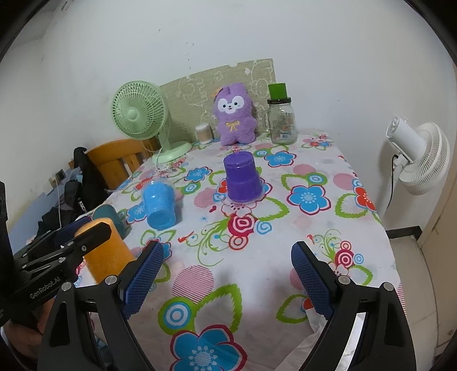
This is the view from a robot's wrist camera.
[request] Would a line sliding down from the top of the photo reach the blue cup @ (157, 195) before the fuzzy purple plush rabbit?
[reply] no
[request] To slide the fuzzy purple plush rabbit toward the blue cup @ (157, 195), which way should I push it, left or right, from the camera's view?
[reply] left
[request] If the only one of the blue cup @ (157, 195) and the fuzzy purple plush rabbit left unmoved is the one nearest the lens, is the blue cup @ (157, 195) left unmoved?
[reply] yes
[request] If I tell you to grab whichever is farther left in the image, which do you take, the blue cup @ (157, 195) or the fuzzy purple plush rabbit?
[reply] the blue cup
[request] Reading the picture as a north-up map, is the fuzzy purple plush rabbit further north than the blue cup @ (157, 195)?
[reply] yes
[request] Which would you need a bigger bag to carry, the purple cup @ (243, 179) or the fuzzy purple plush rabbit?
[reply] the fuzzy purple plush rabbit
